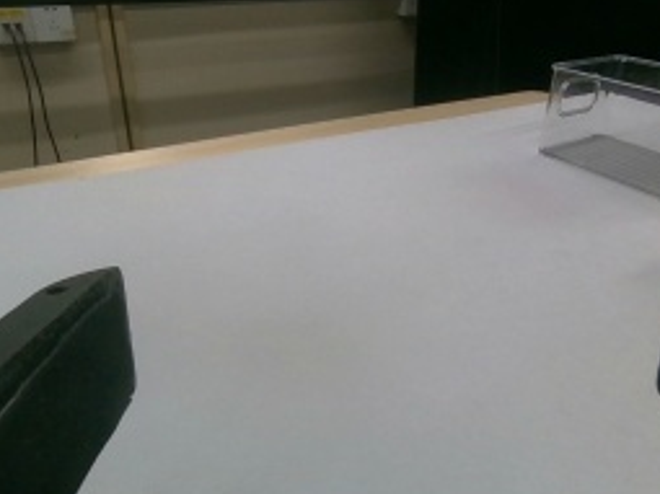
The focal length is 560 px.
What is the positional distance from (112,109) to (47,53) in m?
0.199

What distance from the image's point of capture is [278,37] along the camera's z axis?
163.2 cm

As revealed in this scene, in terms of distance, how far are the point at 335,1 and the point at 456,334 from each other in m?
1.605

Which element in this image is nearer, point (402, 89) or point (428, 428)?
point (428, 428)

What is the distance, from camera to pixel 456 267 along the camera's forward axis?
315mm

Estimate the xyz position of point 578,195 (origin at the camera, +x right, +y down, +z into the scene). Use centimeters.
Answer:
(18.1, -3.8, 40.6)

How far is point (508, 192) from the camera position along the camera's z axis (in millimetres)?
406

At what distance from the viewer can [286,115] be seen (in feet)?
5.836

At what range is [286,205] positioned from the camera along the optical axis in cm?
37.6

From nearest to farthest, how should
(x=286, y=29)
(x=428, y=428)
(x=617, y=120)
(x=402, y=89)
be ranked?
1. (x=428, y=428)
2. (x=617, y=120)
3. (x=286, y=29)
4. (x=402, y=89)

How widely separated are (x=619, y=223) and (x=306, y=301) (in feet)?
0.734

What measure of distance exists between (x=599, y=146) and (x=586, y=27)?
3.226ft

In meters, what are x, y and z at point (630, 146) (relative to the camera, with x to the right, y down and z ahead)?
(0.221, -0.074, 0.410)

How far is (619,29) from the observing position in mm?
1182

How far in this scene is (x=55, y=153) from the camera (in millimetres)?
1404

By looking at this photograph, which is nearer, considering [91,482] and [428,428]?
[91,482]

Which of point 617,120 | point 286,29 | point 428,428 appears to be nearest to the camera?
point 428,428

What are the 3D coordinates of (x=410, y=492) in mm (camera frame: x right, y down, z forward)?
(27, 83, 188)

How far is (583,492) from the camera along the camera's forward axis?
18.9 cm

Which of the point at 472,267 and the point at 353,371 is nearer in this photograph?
the point at 353,371

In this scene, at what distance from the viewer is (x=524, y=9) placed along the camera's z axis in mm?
1374

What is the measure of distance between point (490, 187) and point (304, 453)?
0.893ft

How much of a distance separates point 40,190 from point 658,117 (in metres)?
0.427
